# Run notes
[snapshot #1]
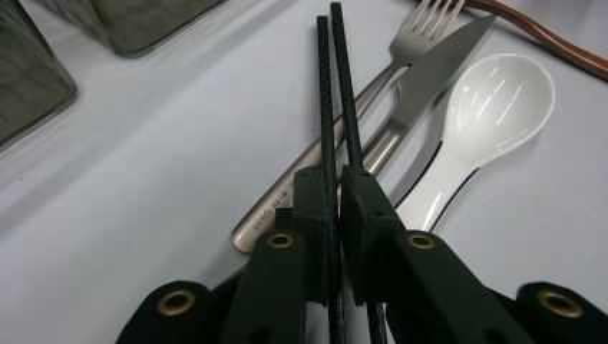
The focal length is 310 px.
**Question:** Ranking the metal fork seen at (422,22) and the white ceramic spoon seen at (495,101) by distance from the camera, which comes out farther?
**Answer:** the metal fork

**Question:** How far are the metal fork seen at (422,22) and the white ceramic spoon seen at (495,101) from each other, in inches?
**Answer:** 3.0 inches

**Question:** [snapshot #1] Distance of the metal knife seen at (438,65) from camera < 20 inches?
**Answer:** yes

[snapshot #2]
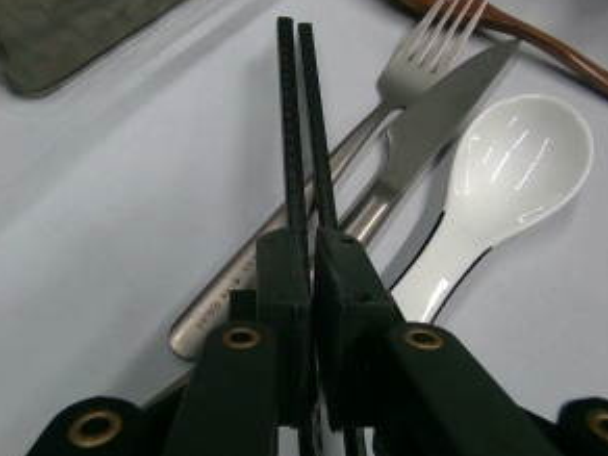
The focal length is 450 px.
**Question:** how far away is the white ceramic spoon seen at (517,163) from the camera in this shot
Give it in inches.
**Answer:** 6.6 inches

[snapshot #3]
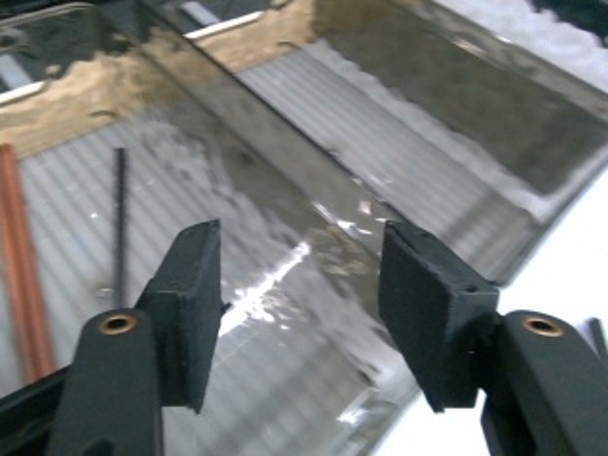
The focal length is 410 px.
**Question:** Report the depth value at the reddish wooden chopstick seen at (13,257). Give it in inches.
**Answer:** 7.8 inches

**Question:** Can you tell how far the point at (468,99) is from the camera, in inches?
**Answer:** 11.8 inches

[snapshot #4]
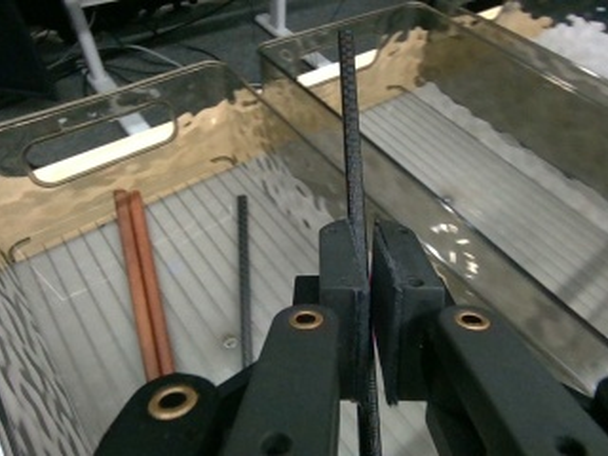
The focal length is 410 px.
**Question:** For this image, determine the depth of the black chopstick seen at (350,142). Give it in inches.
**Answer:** 4.8 inches

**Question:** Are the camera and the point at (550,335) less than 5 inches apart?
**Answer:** no

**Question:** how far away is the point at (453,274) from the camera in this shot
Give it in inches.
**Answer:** 6.5 inches

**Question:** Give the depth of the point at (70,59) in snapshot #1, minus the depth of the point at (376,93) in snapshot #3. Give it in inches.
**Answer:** -7.5 inches

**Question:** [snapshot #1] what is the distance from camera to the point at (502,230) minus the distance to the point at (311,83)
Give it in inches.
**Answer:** -1.1 inches

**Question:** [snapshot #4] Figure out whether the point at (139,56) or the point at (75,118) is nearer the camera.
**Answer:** the point at (75,118)

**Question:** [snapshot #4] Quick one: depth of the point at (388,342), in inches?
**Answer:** 3.2 inches

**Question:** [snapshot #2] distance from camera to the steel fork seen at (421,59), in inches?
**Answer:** 8.1 inches

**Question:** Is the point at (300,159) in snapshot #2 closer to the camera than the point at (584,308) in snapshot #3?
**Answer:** yes

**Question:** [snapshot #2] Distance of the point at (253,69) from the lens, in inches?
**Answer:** 7.4 inches

